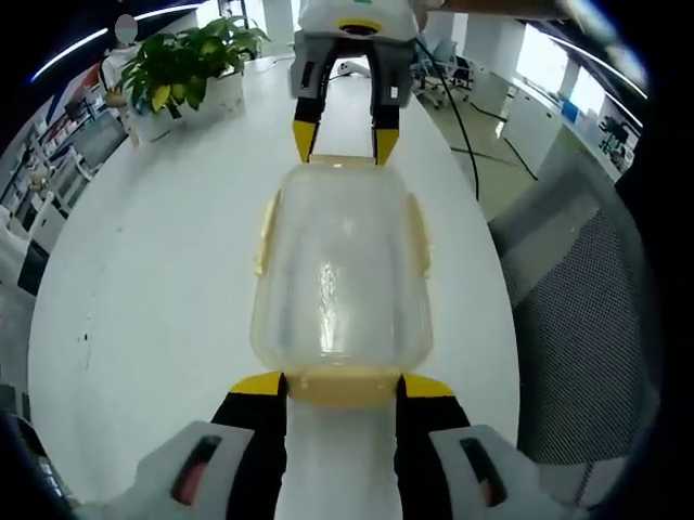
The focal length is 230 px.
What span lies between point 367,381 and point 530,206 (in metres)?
0.27

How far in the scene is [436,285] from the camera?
222mm

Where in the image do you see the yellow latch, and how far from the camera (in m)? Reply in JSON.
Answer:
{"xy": [342, 386], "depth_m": 0.106}

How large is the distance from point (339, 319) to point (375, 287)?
3.9 cm

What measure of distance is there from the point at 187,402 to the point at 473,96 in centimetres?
475.5

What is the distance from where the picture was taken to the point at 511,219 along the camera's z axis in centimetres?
23.6

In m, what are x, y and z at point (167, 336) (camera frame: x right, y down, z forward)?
(-0.196, 0.076, 0.191)

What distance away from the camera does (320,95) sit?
0.15 metres

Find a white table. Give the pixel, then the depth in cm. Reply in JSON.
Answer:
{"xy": [152, 282], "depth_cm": 22.3}

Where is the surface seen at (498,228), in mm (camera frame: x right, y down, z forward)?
(207, -54, 256)

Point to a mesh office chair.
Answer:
(574, 314)

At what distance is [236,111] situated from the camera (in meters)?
0.44

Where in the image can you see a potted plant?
(189,59)

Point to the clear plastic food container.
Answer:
[342,276]

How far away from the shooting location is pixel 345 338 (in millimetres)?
171

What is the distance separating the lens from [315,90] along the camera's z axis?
14.5cm

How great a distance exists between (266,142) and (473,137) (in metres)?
2.65

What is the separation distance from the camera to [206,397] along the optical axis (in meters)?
0.17

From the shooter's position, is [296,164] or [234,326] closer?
[234,326]

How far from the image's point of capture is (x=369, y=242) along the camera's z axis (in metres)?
0.20

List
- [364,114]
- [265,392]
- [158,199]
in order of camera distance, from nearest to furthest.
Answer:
[265,392] < [158,199] < [364,114]

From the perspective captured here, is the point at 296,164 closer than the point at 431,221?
No
